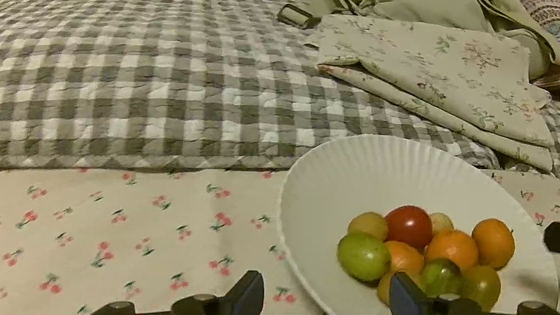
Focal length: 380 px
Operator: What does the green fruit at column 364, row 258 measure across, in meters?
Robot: 0.034 meters
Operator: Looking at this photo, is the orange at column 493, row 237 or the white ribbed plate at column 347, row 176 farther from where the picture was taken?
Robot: The white ribbed plate
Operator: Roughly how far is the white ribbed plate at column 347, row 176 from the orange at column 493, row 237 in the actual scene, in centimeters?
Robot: 12.1 centimeters
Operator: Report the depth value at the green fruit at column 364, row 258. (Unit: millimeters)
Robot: 226 millimeters
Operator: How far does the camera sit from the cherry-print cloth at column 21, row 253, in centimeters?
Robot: 19.5 centimeters
